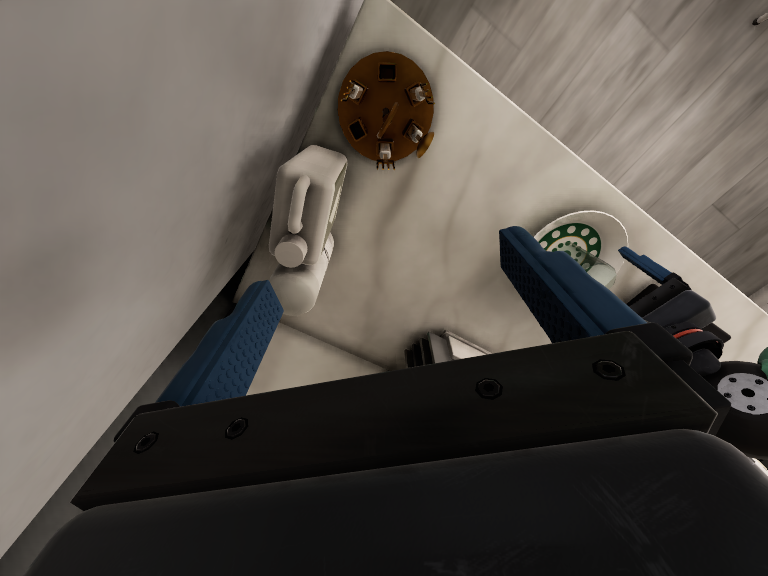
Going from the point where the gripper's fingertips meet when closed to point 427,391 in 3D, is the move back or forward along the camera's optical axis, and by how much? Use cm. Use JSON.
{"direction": "back", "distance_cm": 9.3}

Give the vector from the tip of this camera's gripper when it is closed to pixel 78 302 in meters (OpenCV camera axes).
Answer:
(-0.187, 0.016, 0.040)

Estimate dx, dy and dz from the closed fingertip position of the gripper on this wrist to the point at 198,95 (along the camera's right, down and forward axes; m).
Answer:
(-0.121, -0.119, 0.052)

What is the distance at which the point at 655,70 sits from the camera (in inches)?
47.60

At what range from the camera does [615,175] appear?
1415mm

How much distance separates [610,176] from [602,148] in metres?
0.141

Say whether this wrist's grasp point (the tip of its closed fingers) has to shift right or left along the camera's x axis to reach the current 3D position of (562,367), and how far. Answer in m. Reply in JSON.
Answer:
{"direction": "right", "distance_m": 0.033}

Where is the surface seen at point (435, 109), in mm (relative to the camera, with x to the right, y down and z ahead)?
(81, -281, 492)

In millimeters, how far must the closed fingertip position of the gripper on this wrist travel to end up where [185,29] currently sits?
164

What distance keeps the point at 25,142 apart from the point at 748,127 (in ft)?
7.031

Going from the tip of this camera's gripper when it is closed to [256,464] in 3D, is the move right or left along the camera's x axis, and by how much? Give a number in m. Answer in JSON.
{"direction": "left", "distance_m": 0.022}

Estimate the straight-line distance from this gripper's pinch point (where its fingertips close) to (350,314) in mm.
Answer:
559

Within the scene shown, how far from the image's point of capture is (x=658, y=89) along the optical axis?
1242 mm

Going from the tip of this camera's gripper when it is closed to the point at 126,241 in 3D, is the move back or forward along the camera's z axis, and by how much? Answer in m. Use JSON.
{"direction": "forward", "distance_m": 0.057}

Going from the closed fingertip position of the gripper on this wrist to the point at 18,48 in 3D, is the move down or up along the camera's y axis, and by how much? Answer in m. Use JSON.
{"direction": "up", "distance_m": 0.067}

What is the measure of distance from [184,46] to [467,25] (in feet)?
4.381

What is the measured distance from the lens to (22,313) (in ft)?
0.501

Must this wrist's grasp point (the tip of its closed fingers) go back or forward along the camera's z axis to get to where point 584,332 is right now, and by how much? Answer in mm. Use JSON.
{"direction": "back", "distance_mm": 71}

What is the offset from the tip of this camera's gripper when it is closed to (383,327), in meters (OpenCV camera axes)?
(-0.001, 0.099, 0.570)

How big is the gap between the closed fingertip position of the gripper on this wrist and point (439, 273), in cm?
50.9
